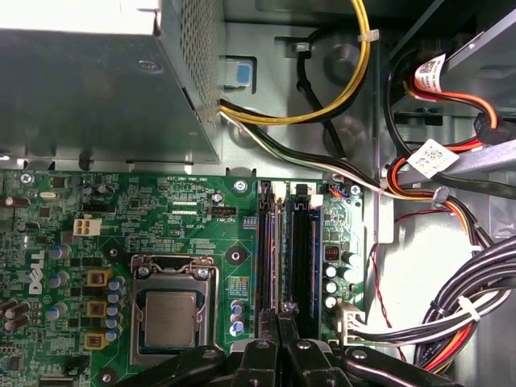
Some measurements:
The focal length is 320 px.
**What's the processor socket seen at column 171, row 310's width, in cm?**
3.1 cm

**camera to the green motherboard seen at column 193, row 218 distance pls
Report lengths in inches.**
7.8 in

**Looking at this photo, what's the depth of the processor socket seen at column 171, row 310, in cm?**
18.9 cm

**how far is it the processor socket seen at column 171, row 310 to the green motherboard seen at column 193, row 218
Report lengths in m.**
0.057 m

